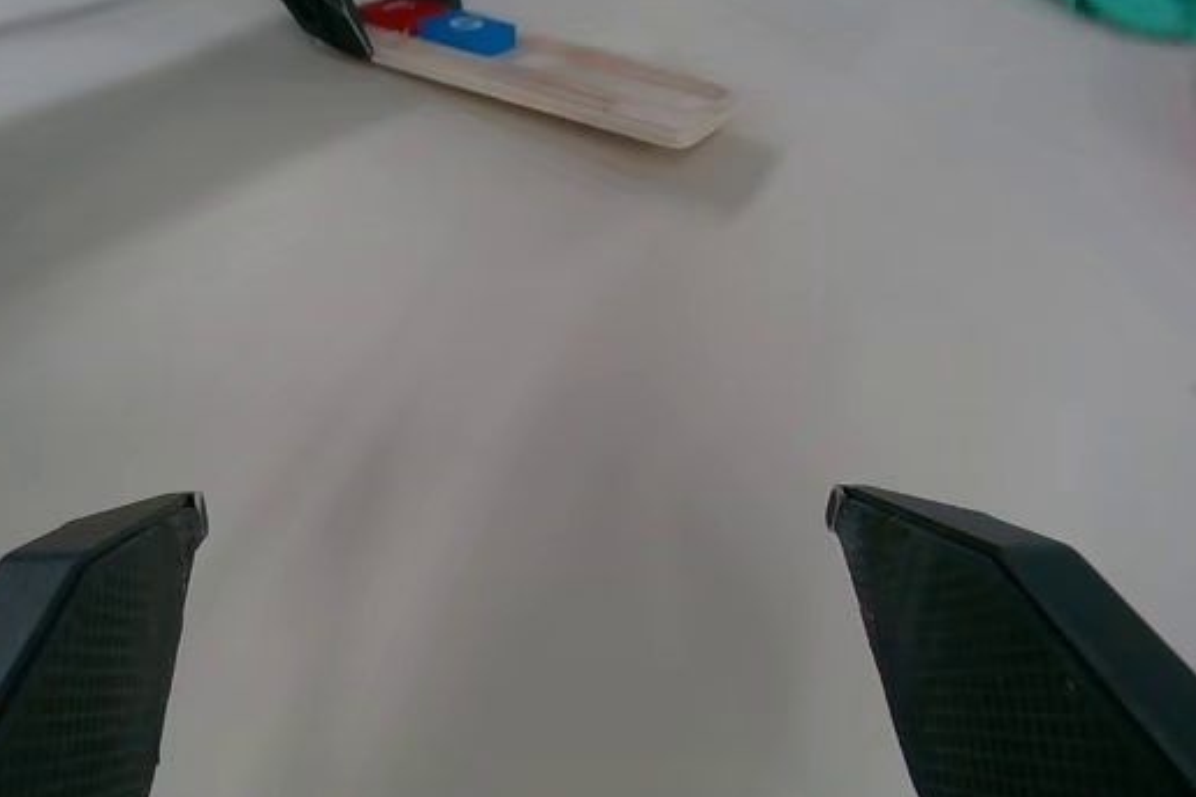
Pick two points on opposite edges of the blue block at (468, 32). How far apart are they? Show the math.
Real size ≈ 4.3 cm
Endpoints: (422, 21), (514, 44)
Size in pixels = √((514 − 422)² + (44 − 21)²) = 95 px
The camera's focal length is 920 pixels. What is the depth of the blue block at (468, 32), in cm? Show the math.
Depth = focal length × real size ÷ size in pixels = 920 × 4.3 ÷ 95 = 41.6 cm
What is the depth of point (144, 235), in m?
0.303
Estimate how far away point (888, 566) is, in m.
0.092
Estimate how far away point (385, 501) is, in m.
0.225
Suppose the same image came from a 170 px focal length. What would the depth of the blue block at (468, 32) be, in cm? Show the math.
Depth = focal length × real size ÷ size in pixels = 170 × 4.3 ÷ 95 = 7.7 cm
